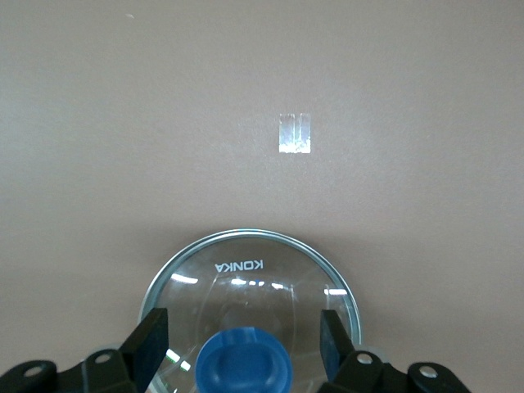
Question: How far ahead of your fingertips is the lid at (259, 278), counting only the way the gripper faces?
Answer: approx. 0.082 m

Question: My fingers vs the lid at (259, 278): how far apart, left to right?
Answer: right: 0.006 m

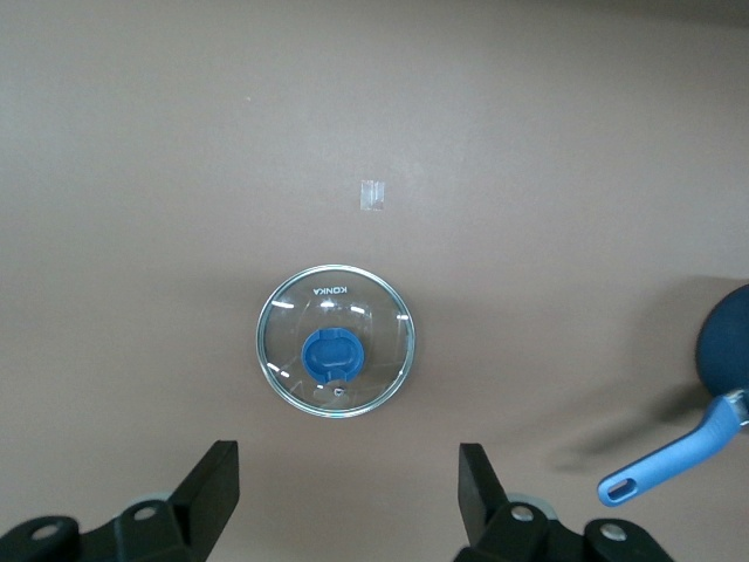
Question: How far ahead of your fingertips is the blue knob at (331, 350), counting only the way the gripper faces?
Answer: approx. 0.285 m

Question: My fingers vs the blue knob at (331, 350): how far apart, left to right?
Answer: left: 0.036 m

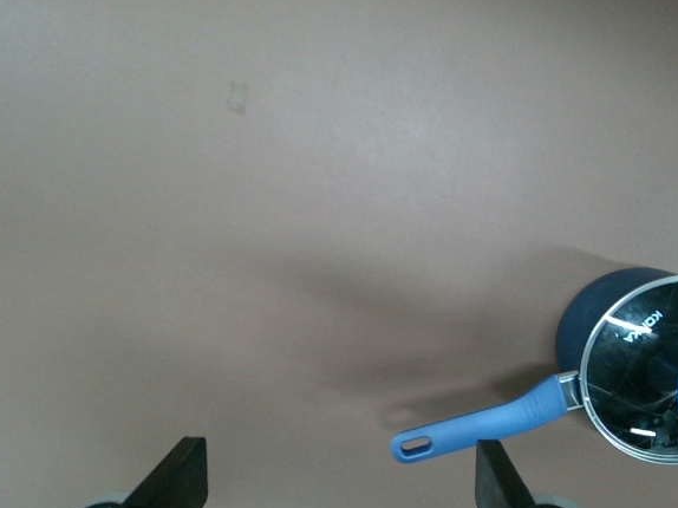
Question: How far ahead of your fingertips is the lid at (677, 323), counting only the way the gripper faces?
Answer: approx. 0.212 m

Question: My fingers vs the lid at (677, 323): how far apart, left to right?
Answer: right: 0.262 m

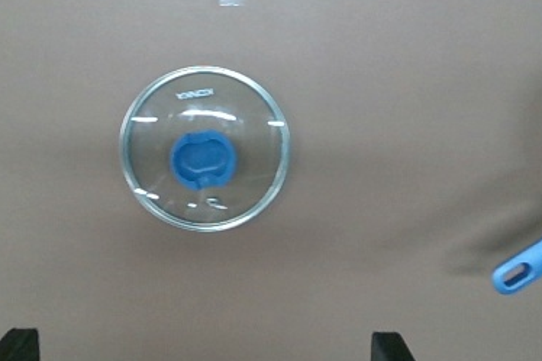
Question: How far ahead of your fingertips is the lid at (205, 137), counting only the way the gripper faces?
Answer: approx. 0.363 m

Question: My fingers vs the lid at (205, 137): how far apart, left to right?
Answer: left: 0.026 m

